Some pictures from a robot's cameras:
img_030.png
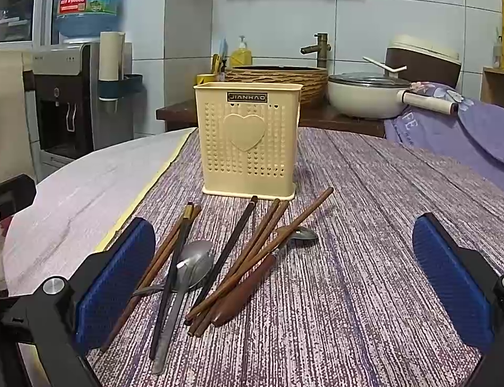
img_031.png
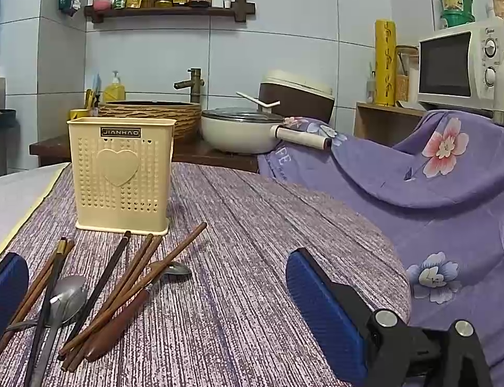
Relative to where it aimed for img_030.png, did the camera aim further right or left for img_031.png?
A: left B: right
B

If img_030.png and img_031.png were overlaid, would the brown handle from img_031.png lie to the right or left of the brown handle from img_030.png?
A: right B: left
B

